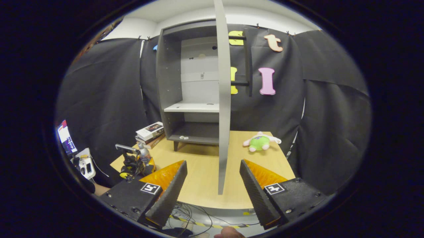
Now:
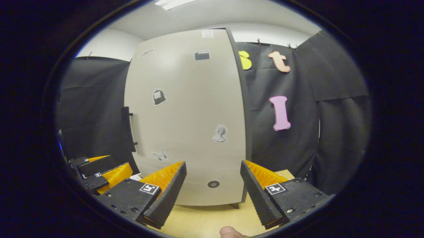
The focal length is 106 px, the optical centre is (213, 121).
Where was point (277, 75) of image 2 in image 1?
[269, 52]
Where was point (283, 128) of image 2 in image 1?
[268, 93]
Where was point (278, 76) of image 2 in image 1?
[270, 53]
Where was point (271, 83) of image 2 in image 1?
[262, 57]
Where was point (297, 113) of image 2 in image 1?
[284, 85]
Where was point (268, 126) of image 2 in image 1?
[255, 90]
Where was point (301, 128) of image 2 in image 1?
[286, 98]
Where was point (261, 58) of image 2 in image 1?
[257, 38]
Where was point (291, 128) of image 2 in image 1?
[276, 95]
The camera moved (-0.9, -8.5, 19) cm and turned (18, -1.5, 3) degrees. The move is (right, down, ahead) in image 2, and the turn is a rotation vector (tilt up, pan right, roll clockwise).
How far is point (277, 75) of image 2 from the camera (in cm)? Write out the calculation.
Same point in image 1: (269, 52)
Lens distortion: too large to triangulate
Depth ≈ 63.2 cm
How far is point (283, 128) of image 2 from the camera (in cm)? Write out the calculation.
Same point in image 1: (268, 93)
Lens distortion: too large to triangulate
Depth ≈ 61.8 cm
